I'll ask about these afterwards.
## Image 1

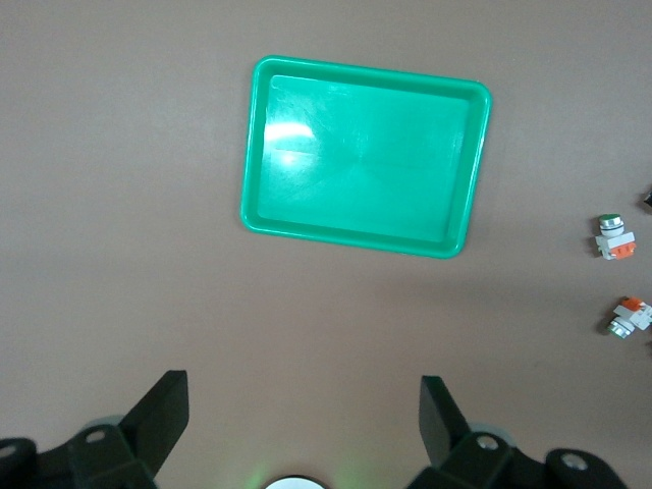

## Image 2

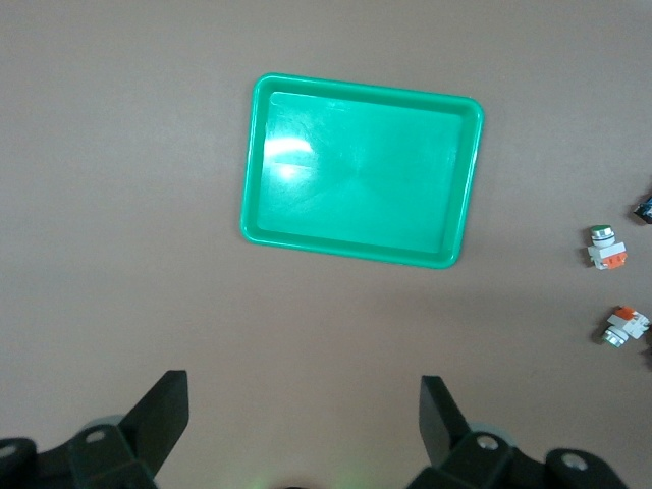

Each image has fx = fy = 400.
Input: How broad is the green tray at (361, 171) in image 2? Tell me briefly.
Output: The green tray at (361, 171) in image 2 has a width of 34 centimetres.
